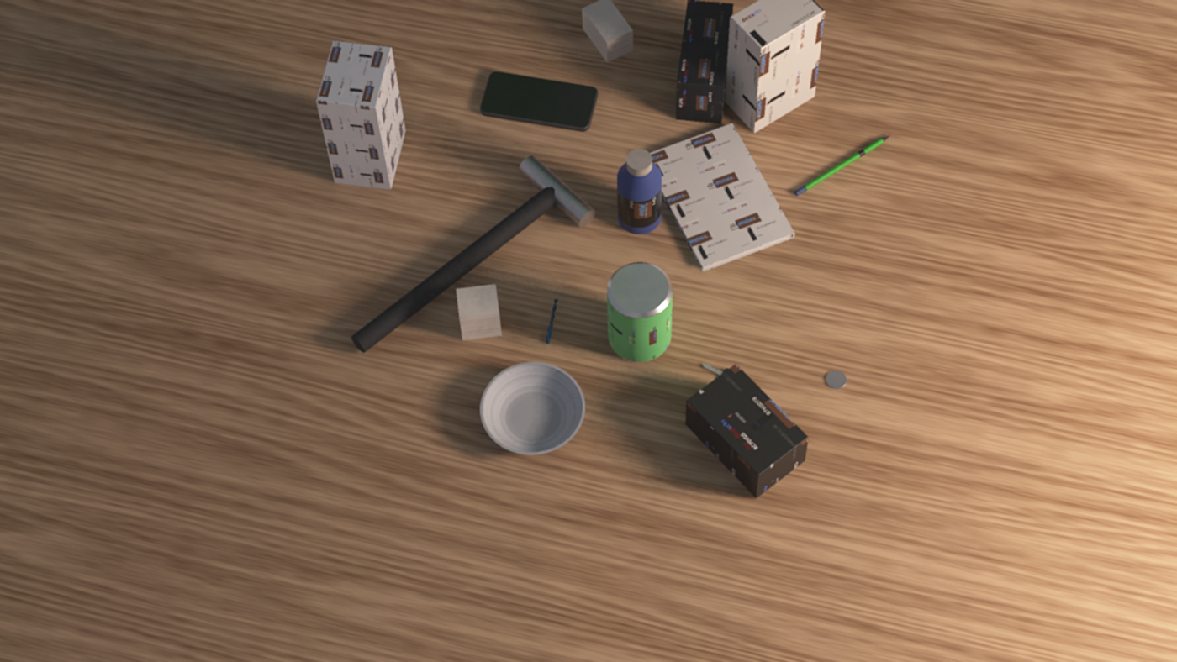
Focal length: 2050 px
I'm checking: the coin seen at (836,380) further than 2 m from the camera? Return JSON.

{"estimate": true}

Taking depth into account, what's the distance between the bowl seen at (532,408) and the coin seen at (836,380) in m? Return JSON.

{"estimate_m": 0.35}

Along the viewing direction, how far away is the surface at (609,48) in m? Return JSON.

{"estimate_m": 2.59}

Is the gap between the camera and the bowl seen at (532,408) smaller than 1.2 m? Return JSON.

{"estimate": false}

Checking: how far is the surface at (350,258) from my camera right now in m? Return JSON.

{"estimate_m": 2.47}

